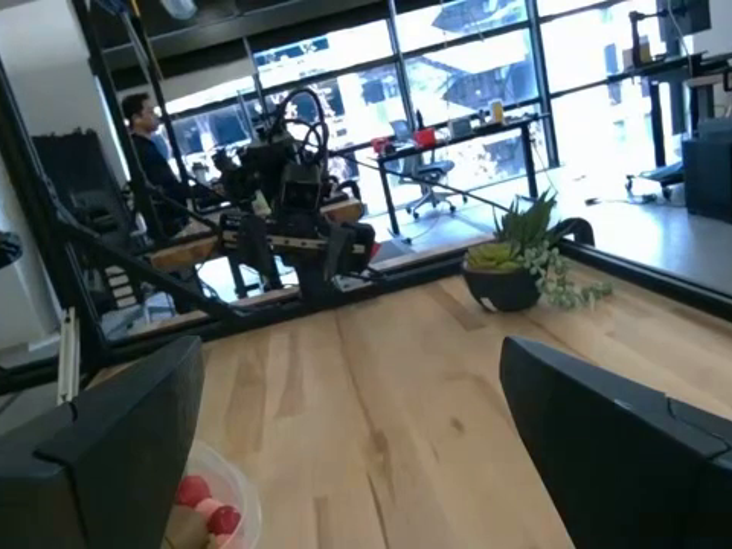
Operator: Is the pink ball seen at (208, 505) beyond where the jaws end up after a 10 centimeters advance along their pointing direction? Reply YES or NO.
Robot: YES
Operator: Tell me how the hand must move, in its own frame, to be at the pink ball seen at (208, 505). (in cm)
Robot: left: 8.8 centimeters, down: 21.3 centimeters and forward: 16.7 centimeters
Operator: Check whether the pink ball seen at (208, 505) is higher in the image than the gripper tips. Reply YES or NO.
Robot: NO
